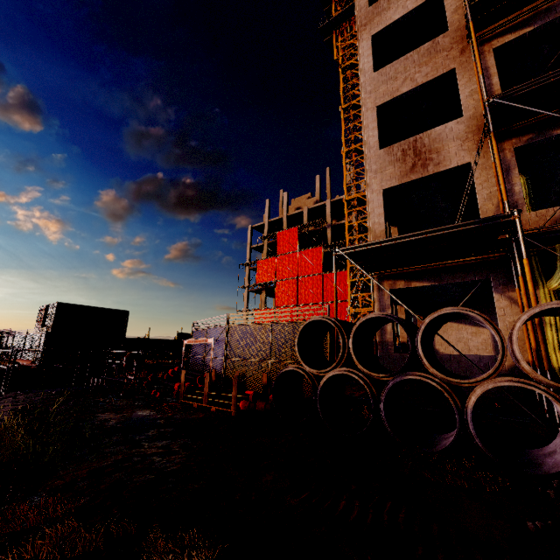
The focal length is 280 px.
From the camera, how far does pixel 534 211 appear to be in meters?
8.06

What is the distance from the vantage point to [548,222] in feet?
25.5

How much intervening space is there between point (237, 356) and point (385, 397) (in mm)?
5553

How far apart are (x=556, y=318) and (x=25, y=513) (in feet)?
35.0

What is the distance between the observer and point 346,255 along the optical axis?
7.62 meters

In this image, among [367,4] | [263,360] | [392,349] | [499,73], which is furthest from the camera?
[367,4]

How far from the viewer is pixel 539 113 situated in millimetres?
8102

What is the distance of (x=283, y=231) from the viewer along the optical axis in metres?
43.4

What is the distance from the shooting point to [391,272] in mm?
10070

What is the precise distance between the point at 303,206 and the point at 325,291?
20051mm

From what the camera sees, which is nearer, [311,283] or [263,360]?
[263,360]

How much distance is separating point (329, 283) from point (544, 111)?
30059 millimetres

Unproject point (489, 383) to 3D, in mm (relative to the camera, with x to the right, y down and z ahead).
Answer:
(3038, 1503, 4059)

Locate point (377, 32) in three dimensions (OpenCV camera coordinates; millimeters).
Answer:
(4473, -11332, 12836)

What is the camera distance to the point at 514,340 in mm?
4109

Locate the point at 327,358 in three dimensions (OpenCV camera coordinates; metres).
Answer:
(1.25, 2.06, 7.35)

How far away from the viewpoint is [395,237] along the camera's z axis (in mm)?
6961

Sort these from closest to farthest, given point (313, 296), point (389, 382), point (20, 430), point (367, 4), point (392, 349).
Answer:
point (20, 430), point (389, 382), point (392, 349), point (367, 4), point (313, 296)

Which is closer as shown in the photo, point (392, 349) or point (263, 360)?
point (263, 360)

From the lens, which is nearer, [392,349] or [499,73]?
[392,349]

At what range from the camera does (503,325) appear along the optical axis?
25.8ft

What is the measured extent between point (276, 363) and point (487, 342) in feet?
40.5

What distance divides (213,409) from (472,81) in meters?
13.5
